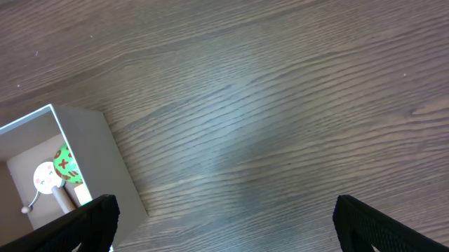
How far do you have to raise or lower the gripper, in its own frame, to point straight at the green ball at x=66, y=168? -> down by 10.5 cm
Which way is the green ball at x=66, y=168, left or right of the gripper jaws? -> left
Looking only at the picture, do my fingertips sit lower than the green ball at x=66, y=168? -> yes
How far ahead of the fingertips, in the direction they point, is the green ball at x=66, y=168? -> ~17.4 cm
